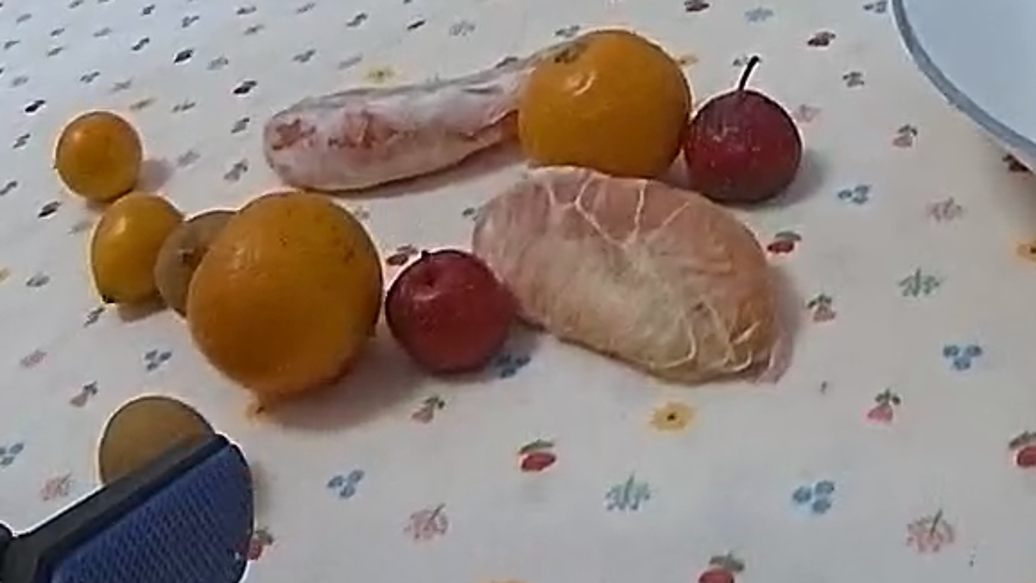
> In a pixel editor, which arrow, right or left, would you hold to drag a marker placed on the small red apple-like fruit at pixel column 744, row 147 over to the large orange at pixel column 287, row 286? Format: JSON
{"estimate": "left"}
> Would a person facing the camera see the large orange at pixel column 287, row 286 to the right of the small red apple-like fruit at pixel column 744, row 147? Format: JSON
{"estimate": "yes"}
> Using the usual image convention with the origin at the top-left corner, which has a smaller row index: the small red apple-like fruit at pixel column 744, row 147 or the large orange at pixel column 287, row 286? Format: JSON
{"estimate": "the small red apple-like fruit"}
